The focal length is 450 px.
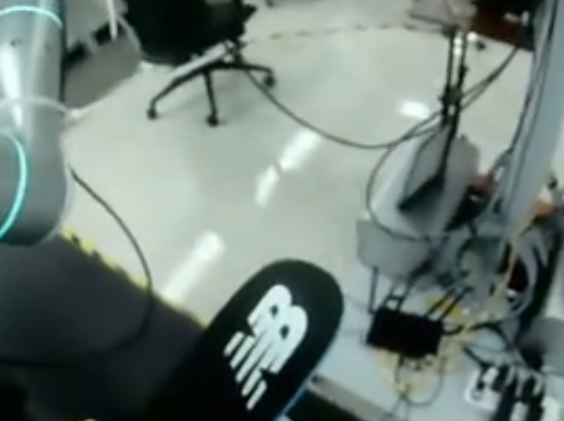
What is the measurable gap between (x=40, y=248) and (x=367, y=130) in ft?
4.982

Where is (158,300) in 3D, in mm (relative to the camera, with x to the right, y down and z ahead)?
(-164, 118, 562)

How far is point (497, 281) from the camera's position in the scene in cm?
109.0

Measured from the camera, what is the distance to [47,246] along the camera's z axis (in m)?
0.669

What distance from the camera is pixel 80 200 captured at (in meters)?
1.923

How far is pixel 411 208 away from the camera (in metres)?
1.136

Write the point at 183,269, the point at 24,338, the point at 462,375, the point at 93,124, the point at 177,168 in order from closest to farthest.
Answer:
1. the point at 24,338
2. the point at 462,375
3. the point at 183,269
4. the point at 177,168
5. the point at 93,124

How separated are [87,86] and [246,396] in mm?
2954

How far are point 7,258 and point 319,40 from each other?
2.285 m

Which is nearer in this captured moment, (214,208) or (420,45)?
(214,208)

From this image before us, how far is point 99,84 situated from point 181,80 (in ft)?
2.749

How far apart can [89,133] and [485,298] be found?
213.6 cm

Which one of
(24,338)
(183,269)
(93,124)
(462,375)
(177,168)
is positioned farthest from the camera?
(93,124)

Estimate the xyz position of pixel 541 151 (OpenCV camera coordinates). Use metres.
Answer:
(0.540, -0.135, 0.806)

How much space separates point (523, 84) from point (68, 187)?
237.5 centimetres

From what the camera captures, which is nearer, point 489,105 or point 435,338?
point 435,338

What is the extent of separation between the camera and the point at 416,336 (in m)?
1.113

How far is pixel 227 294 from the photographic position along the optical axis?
4.783ft

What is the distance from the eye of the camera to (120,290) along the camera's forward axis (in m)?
0.581

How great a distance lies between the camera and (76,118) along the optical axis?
2.440 meters

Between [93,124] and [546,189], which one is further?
[93,124]

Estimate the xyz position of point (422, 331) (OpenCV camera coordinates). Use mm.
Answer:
(381, 320, 1119)

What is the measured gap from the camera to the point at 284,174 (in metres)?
1.797
